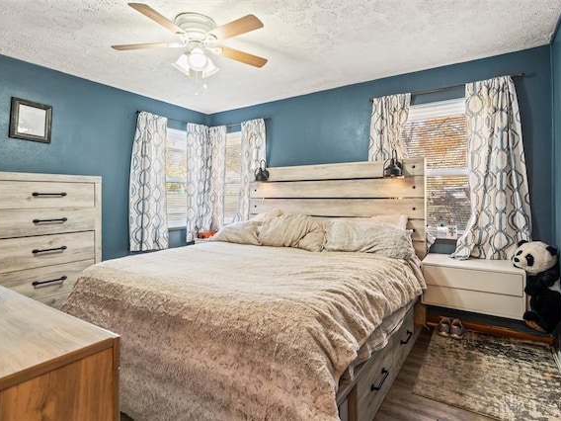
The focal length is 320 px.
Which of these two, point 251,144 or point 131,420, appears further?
point 251,144

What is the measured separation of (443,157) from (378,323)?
2224 millimetres

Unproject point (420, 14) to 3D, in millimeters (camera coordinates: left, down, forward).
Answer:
(-1015, -1422, 2285)

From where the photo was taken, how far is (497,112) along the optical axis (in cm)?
285

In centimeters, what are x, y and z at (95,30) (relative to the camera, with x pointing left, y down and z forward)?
(145, -142, 254)

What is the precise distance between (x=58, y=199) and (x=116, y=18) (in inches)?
64.7

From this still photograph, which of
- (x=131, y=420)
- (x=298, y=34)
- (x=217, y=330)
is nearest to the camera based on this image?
(x=217, y=330)

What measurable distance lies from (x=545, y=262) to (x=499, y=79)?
166 cm

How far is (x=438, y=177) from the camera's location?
3285mm

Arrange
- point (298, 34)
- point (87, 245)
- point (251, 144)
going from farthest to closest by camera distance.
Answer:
point (251, 144) → point (87, 245) → point (298, 34)

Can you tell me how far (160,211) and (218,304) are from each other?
3.02 meters

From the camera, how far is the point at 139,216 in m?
4.05

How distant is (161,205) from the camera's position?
4.24 meters

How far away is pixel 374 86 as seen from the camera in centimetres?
358

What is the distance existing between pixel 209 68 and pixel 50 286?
7.73 ft

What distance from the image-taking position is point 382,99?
3435 mm

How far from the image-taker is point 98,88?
3.69m

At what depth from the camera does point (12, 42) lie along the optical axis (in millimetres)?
2752

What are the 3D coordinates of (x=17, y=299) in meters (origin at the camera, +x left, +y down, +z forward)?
(0.92, 0.31, 1.14)

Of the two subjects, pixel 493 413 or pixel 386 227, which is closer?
pixel 493 413

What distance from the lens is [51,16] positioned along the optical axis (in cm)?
236

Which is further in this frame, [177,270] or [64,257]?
[64,257]

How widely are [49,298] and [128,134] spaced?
2066mm
